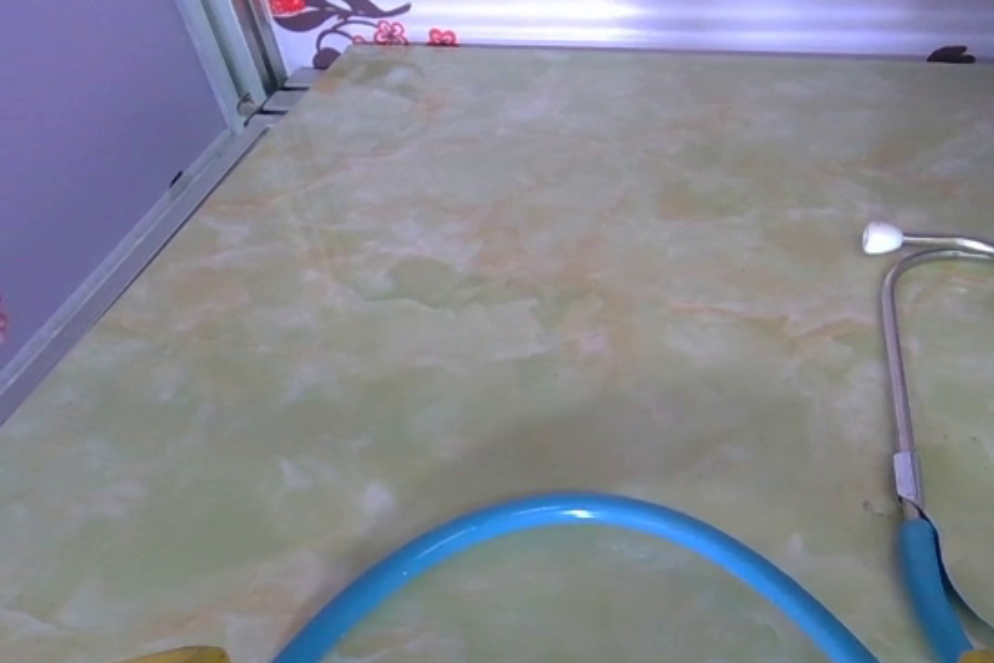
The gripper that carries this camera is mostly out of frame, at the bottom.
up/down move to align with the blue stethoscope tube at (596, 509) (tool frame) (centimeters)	down by 4.3
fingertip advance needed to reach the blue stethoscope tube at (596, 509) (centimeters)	8.7
